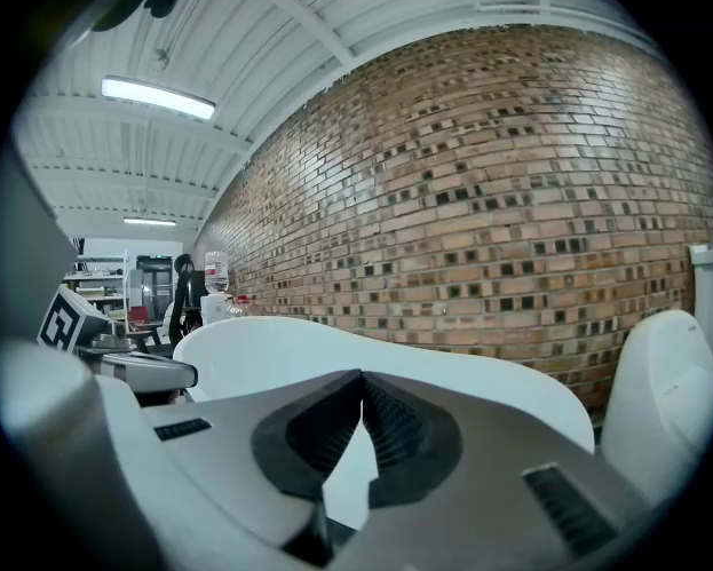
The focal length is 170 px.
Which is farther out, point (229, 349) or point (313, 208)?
point (313, 208)
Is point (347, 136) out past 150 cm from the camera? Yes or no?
no
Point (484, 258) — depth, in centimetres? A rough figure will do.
about 51 cm
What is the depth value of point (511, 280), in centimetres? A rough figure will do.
about 47 cm
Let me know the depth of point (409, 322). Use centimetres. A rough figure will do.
about 68 cm
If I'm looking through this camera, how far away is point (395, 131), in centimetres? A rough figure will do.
about 66 cm
